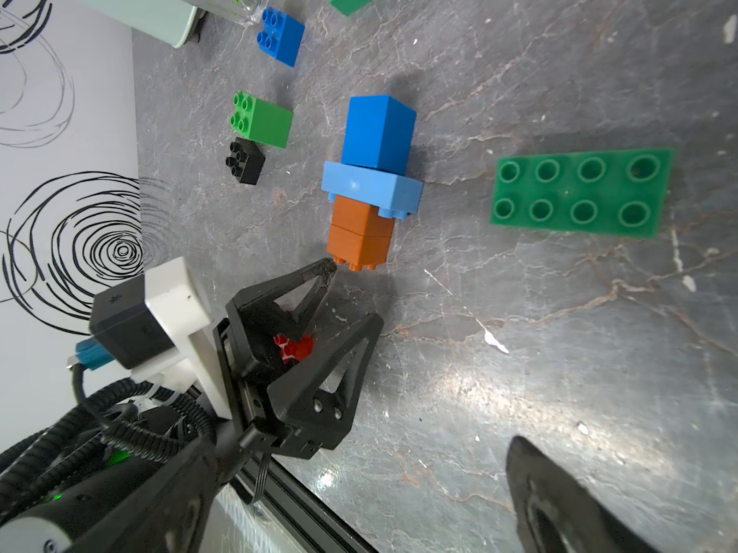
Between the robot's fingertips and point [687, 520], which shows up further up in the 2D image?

The robot's fingertips are further up in the 2D image.

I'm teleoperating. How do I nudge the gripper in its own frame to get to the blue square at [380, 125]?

The move is 10 millimetres right, 80 millimetres up and 141 millimetres forward.

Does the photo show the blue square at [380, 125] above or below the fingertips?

In the photo, the blue square at [380, 125] is above the fingertips.

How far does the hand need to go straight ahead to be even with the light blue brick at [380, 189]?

About 128 millimetres, forward only.

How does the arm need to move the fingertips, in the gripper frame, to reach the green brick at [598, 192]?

98 millimetres right, 59 millimetres up and 68 millimetres forward in the gripper frame.

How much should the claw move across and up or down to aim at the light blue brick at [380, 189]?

The move is 10 millimetres right and 48 millimetres up.

